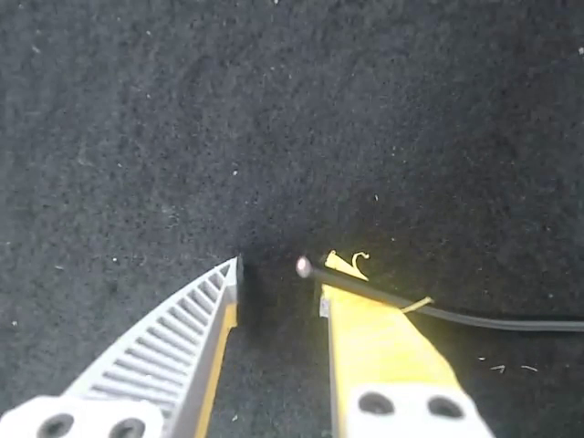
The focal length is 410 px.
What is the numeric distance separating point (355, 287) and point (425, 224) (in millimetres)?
28

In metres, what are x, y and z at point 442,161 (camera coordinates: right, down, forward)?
(0.044, -0.014, 0.115)

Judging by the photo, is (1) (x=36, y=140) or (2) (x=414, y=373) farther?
(1) (x=36, y=140)

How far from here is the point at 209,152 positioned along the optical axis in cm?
11.6

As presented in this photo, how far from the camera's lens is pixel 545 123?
0.379ft

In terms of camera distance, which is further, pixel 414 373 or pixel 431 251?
pixel 431 251

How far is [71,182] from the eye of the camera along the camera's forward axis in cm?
11.8

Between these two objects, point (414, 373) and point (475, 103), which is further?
point (475, 103)

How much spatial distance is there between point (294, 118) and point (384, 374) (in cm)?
6.8

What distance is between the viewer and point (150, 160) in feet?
0.381

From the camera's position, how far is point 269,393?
0.412ft

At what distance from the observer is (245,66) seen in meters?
0.112

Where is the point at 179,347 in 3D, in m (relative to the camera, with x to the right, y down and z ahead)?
(-0.022, 0.028, 0.088)

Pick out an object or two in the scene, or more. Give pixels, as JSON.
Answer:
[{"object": "thin black cord", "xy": [474, 318]}]

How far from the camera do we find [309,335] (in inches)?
4.83

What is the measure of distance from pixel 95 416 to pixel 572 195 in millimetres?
129

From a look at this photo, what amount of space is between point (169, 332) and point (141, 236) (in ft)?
0.123

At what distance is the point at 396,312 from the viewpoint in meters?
0.102
